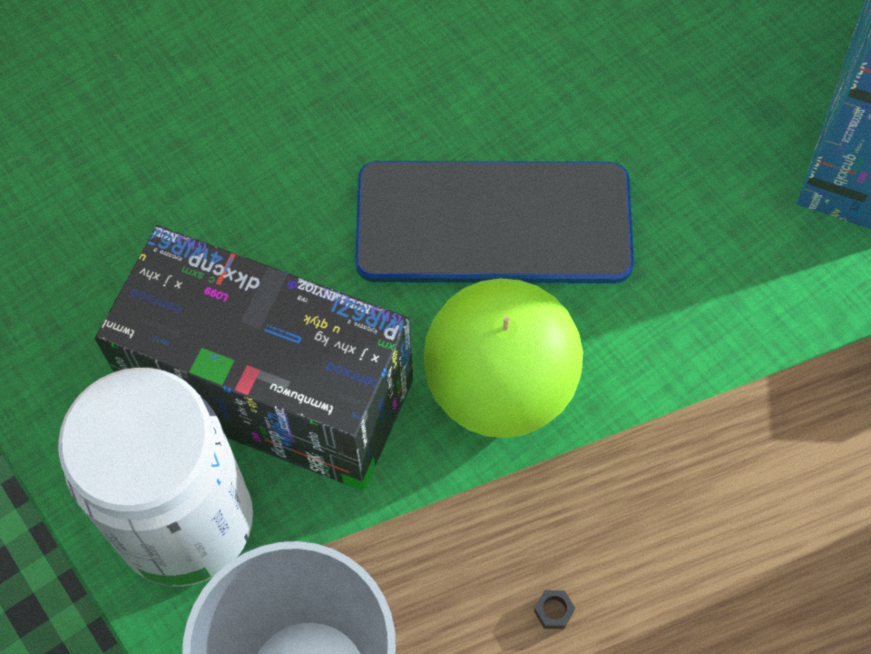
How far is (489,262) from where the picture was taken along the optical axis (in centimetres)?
70.7

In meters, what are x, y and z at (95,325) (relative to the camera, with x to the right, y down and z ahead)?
(-0.172, -0.001, 0.704)

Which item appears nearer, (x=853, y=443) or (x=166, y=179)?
(x=853, y=443)

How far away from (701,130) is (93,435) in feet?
1.217

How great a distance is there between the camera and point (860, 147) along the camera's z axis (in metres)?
0.665

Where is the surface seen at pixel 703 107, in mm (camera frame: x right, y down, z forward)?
(145, -119, 754)

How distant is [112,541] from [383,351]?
0.463ft

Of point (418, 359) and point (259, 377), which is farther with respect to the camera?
point (418, 359)

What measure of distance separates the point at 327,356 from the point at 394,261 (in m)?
0.110

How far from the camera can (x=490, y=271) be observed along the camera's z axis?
70.5 cm

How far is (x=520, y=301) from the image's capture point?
24.96 inches

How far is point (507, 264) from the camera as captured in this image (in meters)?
0.707

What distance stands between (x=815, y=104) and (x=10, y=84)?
1.439ft

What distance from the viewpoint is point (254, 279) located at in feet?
2.059

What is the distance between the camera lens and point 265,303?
622mm

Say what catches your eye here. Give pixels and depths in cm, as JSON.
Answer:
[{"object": "nut", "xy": [563, 600], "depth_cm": 63.7}, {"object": "box", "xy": [266, 352], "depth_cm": 61.3}]

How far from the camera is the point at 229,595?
0.577 metres
